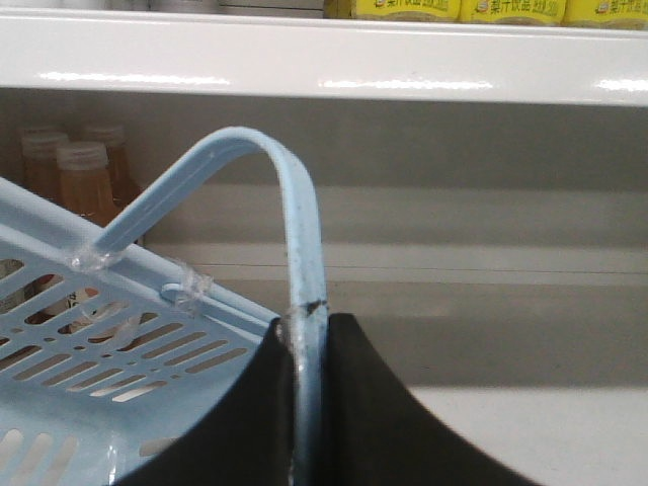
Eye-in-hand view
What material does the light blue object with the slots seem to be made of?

Plastic

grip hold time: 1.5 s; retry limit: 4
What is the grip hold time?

1.5 s

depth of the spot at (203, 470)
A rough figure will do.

6 centimeters.

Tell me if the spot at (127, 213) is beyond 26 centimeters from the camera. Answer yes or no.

No

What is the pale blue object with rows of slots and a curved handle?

A shopping basket

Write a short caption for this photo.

Blue basket in front of store shelves

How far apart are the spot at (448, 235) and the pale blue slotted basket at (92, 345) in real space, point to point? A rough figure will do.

Estimated: 46 centimeters.

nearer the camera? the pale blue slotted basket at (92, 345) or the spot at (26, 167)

I'd say the pale blue slotted basket at (92, 345).

